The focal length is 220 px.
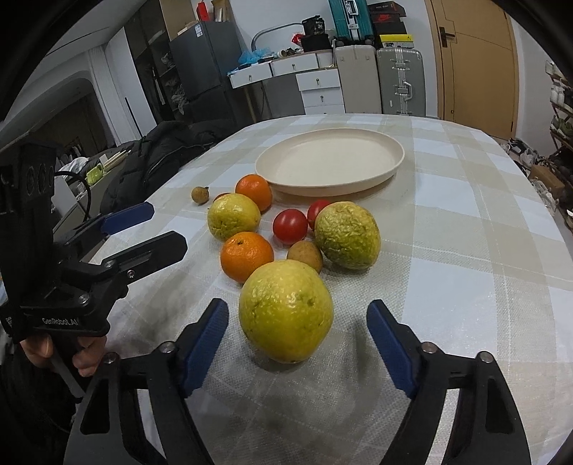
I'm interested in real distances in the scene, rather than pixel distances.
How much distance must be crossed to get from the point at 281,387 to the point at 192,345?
6.8 cm

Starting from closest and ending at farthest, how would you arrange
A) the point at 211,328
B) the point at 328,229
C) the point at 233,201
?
the point at 211,328 < the point at 328,229 < the point at 233,201

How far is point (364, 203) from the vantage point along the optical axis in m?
0.218

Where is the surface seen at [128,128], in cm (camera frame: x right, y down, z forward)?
(-275.8, -194.9, 240.2)

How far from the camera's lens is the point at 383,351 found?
8.6 centimetres

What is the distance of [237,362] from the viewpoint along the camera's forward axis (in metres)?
0.129

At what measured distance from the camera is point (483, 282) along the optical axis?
12.4 centimetres

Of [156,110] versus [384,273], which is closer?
[384,273]

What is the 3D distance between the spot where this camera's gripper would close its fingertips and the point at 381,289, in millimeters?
62

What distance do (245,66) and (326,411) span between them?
2855 mm

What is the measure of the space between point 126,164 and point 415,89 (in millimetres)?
2243

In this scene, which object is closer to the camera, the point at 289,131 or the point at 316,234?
the point at 316,234

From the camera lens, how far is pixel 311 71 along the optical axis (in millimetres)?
1646

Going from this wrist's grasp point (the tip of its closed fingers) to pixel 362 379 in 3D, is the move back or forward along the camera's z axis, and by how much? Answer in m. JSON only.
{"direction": "back", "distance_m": 0.023}

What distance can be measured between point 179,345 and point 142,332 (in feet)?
0.442

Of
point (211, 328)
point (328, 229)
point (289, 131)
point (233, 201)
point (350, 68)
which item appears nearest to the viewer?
point (211, 328)

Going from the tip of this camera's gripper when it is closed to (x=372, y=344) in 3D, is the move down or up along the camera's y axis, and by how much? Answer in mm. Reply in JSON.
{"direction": "down", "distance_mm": 24}

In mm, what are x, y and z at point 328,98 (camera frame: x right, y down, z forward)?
(316, -1456, 1776)

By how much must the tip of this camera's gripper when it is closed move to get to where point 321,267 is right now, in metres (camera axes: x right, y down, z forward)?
(0.019, -0.021, 0.042)

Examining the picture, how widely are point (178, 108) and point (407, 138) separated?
10.865 ft

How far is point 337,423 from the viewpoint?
91 mm

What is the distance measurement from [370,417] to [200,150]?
992mm

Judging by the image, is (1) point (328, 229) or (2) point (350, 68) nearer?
(1) point (328, 229)

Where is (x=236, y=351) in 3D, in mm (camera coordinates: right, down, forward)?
(-41, 71, 135)

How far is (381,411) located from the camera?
90mm

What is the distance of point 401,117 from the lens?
432mm

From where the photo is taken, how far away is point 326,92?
5.692 feet
